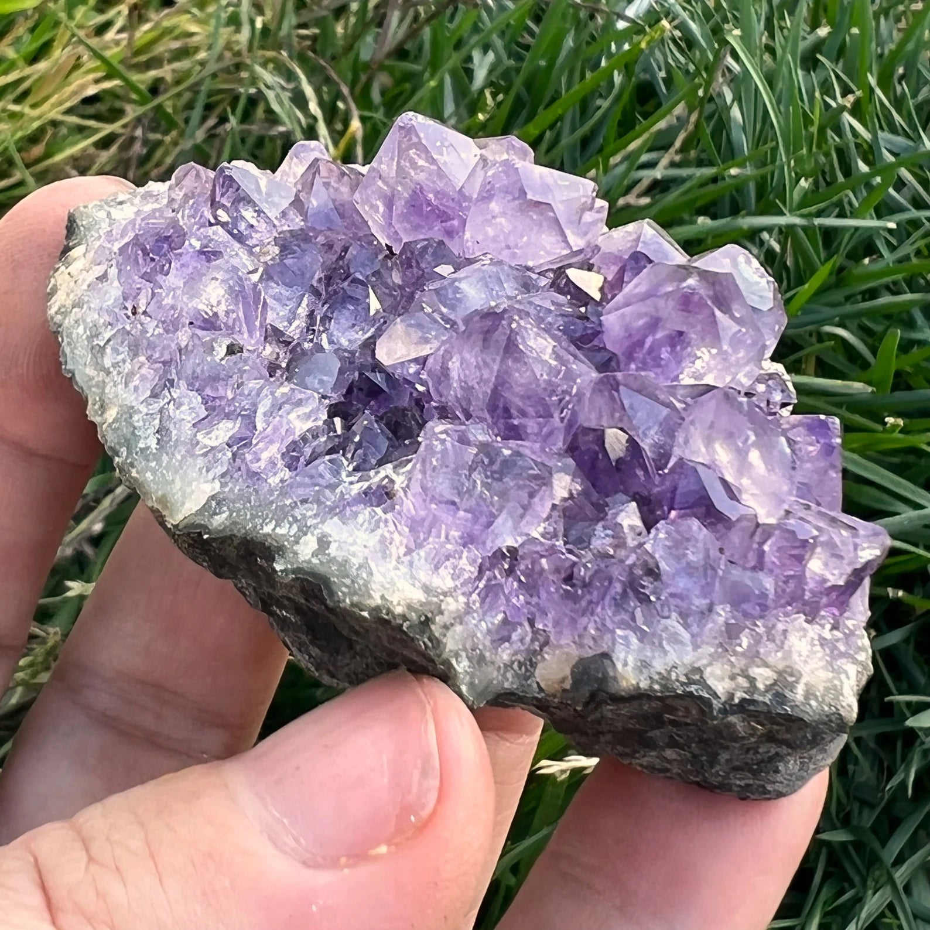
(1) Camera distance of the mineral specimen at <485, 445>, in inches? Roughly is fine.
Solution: About 5 in
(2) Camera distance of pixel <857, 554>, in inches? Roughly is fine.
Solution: About 5 in
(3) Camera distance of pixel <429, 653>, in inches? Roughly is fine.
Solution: About 5 in
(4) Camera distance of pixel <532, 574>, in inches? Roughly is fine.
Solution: About 5 in
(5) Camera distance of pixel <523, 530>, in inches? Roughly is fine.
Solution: About 5 in
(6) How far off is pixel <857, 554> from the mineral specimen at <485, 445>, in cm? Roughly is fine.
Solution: About 3 cm
